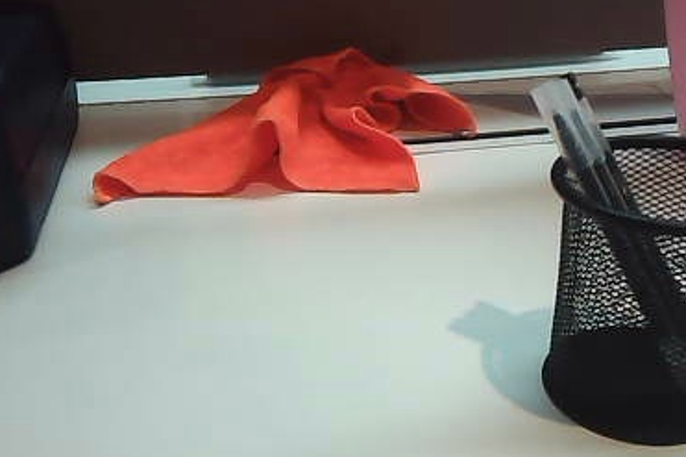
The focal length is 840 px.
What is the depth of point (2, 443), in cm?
33.6
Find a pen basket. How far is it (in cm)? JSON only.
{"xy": [661, 274], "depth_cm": 30.1}
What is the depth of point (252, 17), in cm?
66.3
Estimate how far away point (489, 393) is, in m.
0.365
